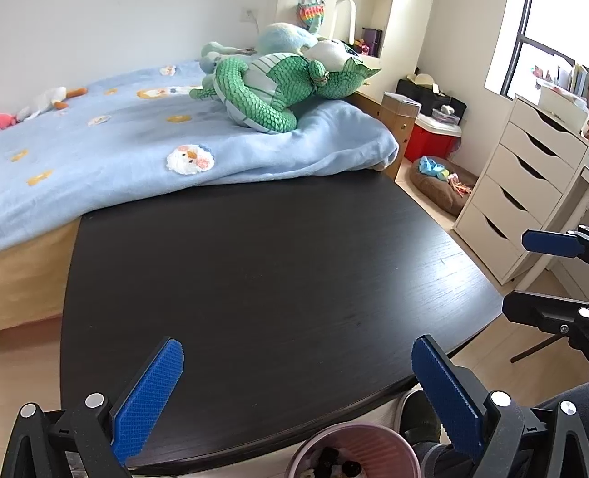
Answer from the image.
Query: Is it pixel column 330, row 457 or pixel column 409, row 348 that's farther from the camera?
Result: Pixel column 330, row 457
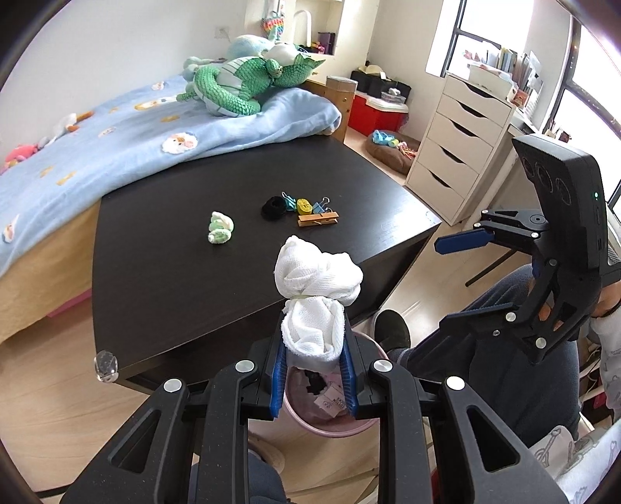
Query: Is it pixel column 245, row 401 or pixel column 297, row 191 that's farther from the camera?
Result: Pixel column 297, row 191
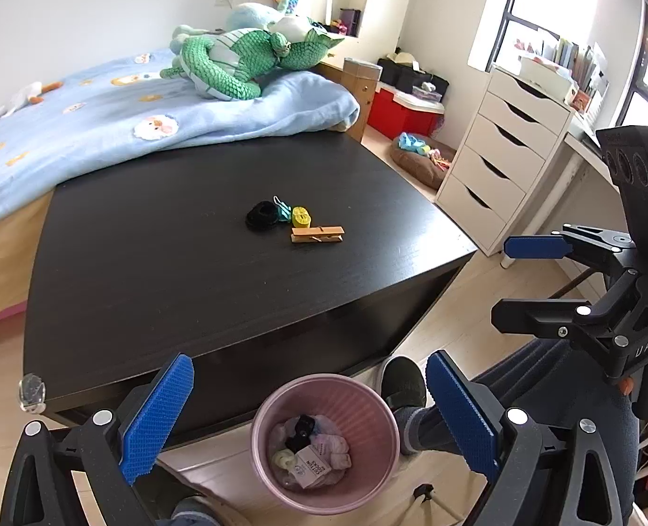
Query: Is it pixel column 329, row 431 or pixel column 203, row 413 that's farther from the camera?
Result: Pixel column 329, row 431
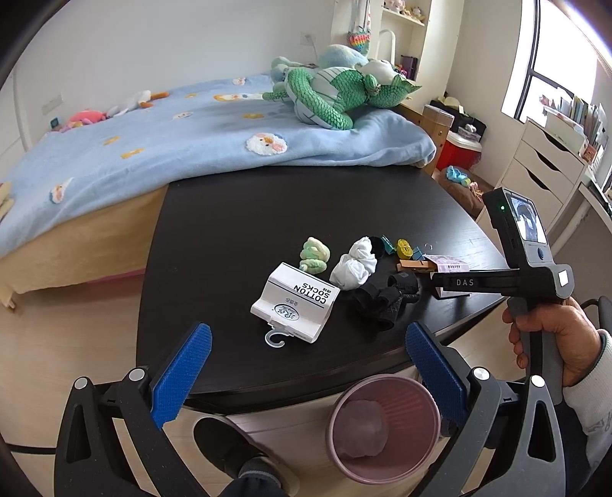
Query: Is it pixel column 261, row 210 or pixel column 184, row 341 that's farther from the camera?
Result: Pixel column 261, row 210
